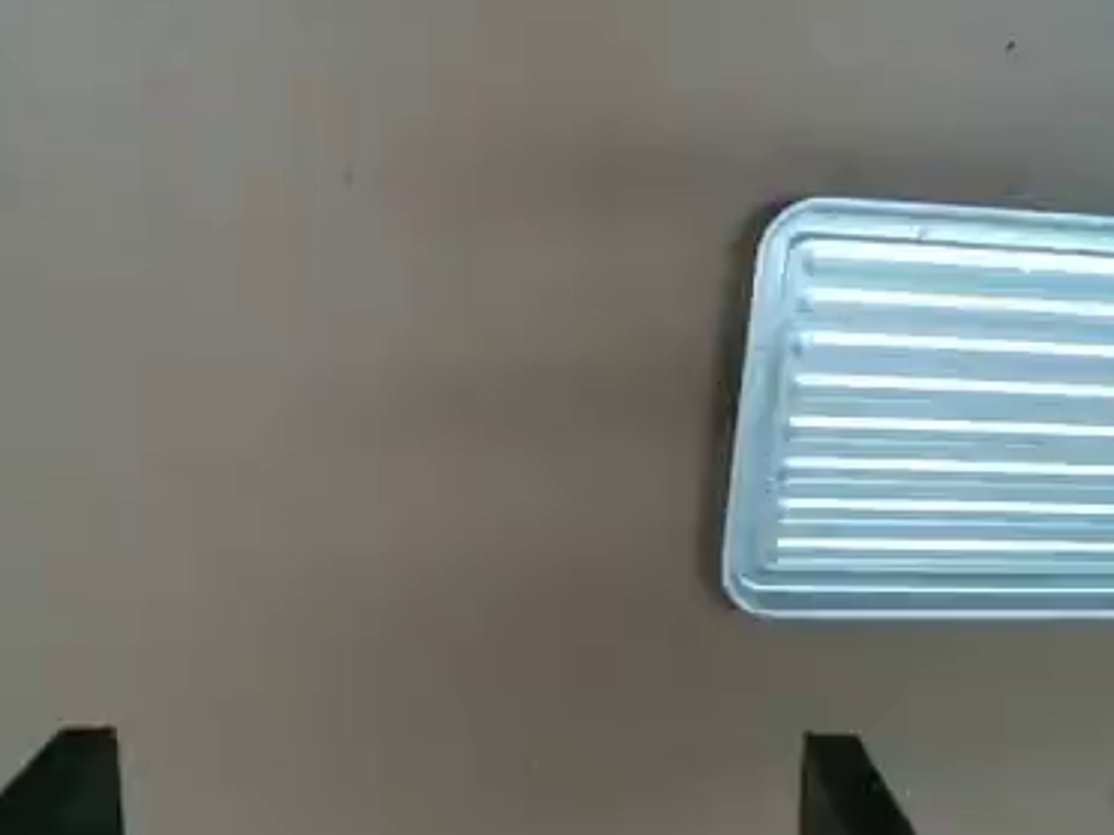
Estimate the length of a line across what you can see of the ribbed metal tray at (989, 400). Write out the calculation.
True size ≈ 20.0 cm
Opposite edges: (982, 612), (1010, 211)
Apparent size = √((1010 - 982)² + (612 - 211)²) = 402 px
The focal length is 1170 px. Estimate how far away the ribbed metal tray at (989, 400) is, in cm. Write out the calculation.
Depth = focal length × true size / apparent size = 1170 × 20.0 / 402 = 58.2 cm
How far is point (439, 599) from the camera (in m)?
0.542
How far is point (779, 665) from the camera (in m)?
0.577
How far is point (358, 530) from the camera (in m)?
0.528
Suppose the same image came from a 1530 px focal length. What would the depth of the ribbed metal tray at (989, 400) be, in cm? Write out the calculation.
Depth = focal length × true size / apparent size = 1530 × 20.0 / 402 = 76.1 cm
